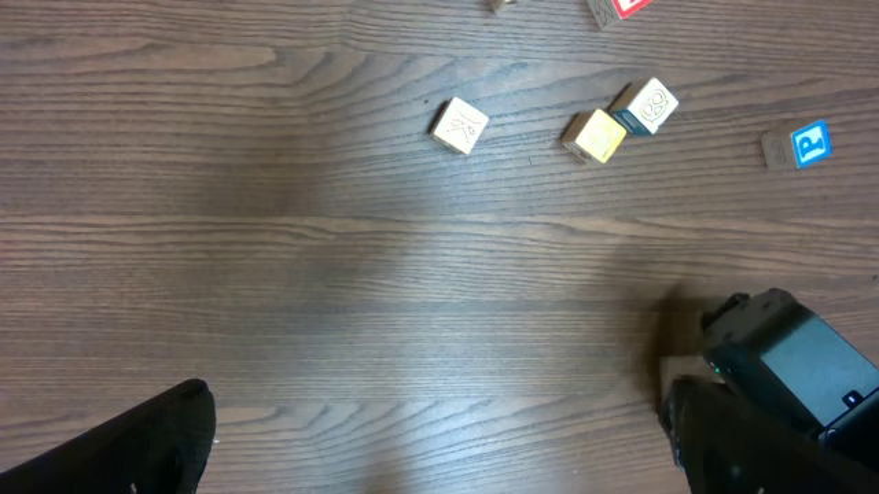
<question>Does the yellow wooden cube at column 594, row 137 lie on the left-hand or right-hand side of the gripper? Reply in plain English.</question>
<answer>To center on the yellow wooden cube at column 594, row 137, the arm must translate right.</answer>
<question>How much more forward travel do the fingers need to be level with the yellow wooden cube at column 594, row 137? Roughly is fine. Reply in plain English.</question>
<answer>In the gripper's forward direction, the gap from the tips to the yellow wooden cube at column 594, row 137 measures 259 millimeters.</answer>
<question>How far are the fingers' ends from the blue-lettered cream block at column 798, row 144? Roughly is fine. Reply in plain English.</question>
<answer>From the fingertips, the distance to the blue-lettered cream block at column 798, row 144 comes to 396 millimeters.</answer>
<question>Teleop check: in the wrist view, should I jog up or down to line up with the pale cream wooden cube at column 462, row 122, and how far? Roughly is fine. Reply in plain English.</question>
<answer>In the gripper's frame, the pale cream wooden cube at column 462, row 122 sits relative to its pointing line, up or down, at 13 millimeters up.</answer>
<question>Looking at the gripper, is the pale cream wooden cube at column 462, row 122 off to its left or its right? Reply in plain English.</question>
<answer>To grasp the pale cream wooden cube at column 462, row 122, the jaws have to slide right.</answer>
